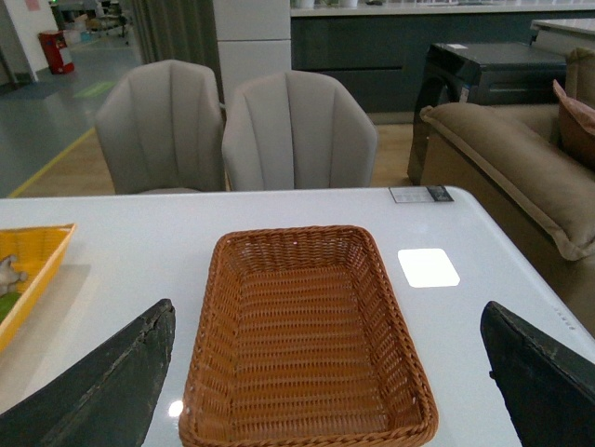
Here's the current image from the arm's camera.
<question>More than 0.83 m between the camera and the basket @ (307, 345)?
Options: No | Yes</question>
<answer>No</answer>
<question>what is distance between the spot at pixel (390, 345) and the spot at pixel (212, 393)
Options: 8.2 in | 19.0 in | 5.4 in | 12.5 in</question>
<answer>8.2 in</answer>
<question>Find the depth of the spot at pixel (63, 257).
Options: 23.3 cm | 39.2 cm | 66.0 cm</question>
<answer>66.0 cm</answer>
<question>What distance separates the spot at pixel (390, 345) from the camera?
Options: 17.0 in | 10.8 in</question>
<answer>17.0 in</answer>
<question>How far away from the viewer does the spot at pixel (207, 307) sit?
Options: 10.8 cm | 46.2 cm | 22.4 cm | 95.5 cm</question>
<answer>46.2 cm</answer>
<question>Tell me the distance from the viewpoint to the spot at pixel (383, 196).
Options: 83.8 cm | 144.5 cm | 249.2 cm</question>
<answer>83.8 cm</answer>
